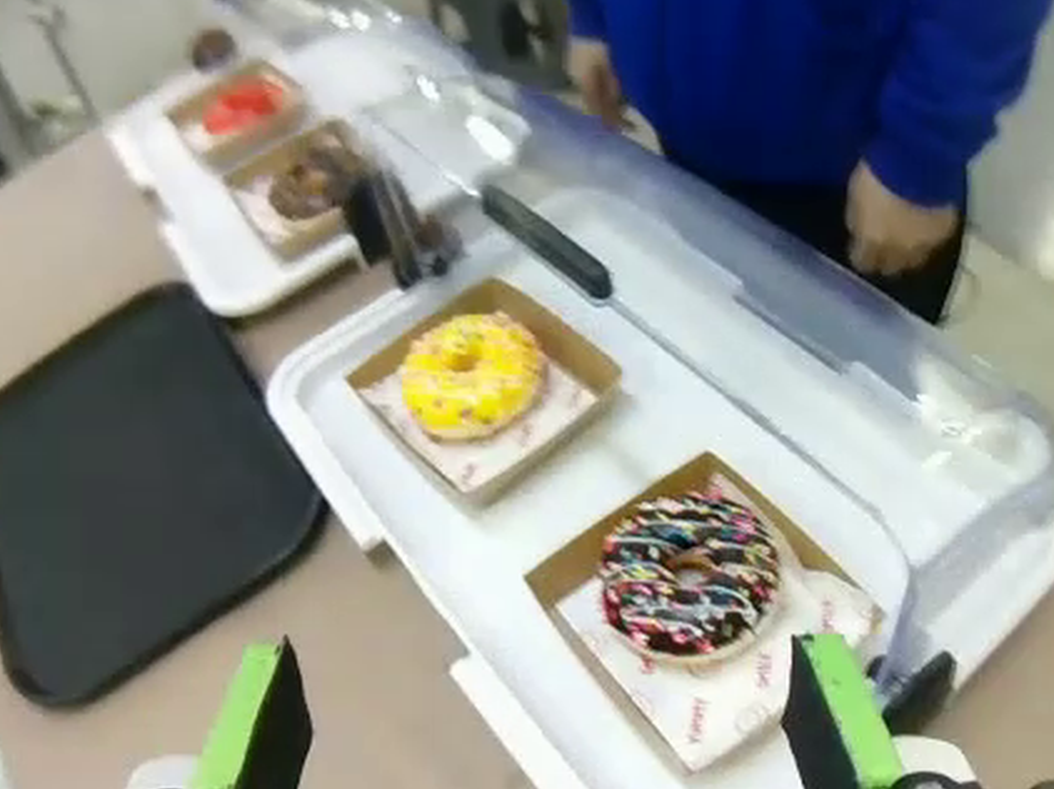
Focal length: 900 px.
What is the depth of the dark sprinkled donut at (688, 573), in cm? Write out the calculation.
Actual size ≈ 9.0 cm
Opposite edges: (600, 574), (778, 574)
Size in the image = 778 - 600 = 178 px
Distance = focal length * actual size / size in the image = 900 * 9.0 / 178 = 45.5 cm
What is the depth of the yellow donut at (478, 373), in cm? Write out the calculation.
Actual size ≈ 9.0 cm
Opposite edges: (408, 408), (535, 344)
Size in the image = sqrt((535 - 408)^2 + (408 - 344)^2) = 142 px
Distance = focal length * actual size / size in the image = 900 * 9.0 / 142 = 57.0 cm
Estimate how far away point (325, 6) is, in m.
0.65
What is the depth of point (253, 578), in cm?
51.4
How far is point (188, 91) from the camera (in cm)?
92.7
